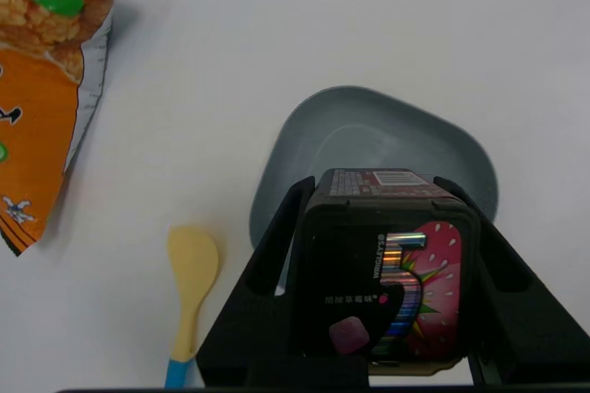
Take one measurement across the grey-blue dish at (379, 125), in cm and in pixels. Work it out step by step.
Real size: about 12.7 cm
Opposite edges: (263, 171), (481, 146)
Size in the image = sqrt((481 - 263)^2 + (171 - 146)^2) = 219 px
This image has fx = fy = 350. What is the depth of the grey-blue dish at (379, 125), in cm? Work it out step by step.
Distance = focal length * real size / size in the image = 350 * 12.7 / 219 = 20.3 cm
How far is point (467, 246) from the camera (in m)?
0.090
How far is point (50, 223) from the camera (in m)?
0.290
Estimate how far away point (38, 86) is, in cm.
22.9
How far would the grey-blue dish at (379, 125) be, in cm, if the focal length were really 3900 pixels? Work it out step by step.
Distance = focal length * real size / size in the image = 3900 * 12.7 / 219 = 226.2 cm
